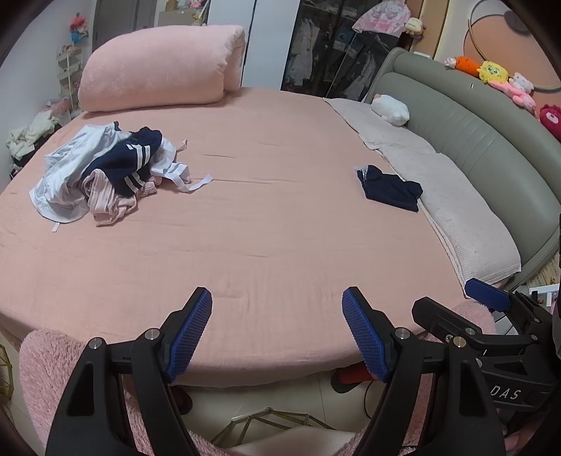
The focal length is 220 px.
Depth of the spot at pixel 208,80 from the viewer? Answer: Approximately 68.3cm.
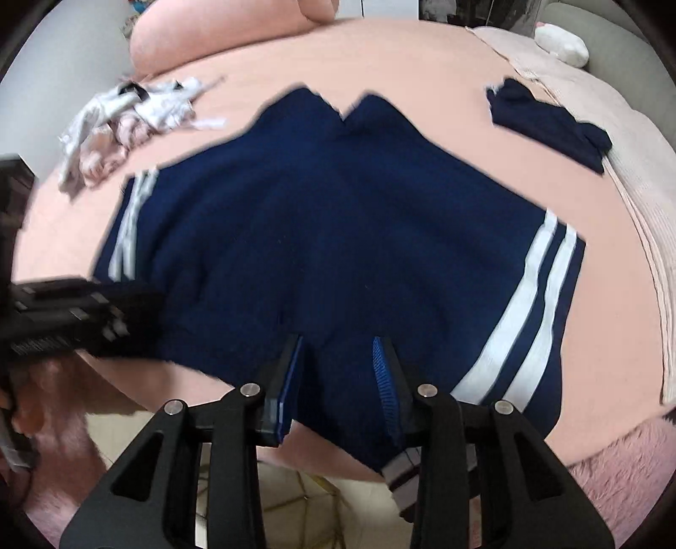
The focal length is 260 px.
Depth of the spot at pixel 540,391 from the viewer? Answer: Approximately 9.9cm.
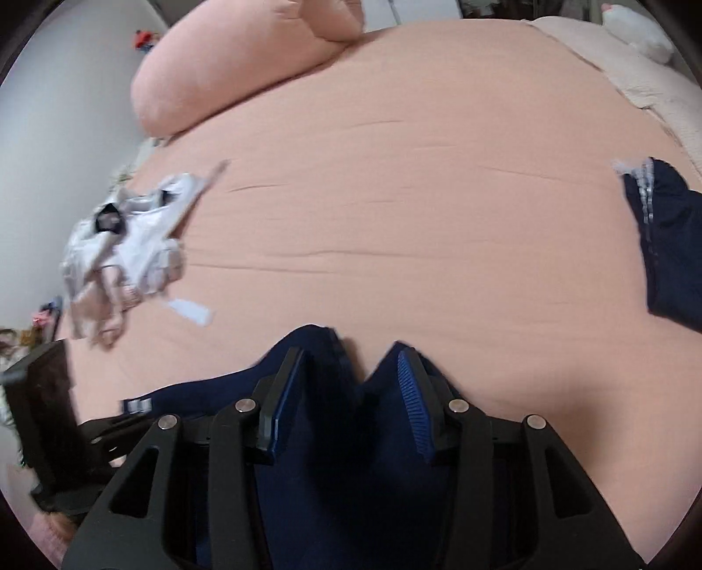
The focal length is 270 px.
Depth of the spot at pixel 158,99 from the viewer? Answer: Approximately 53.7cm.
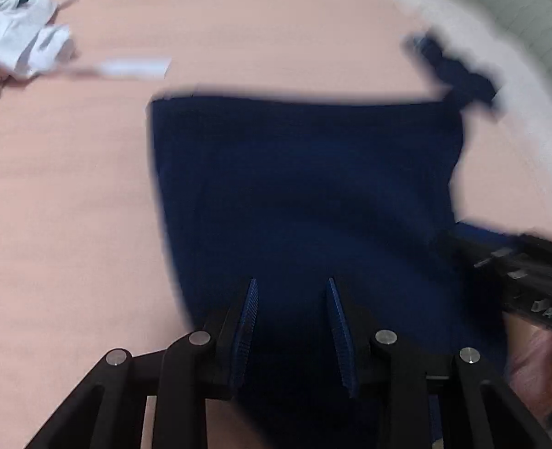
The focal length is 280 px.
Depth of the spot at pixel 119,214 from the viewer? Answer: Approximately 14.1cm.
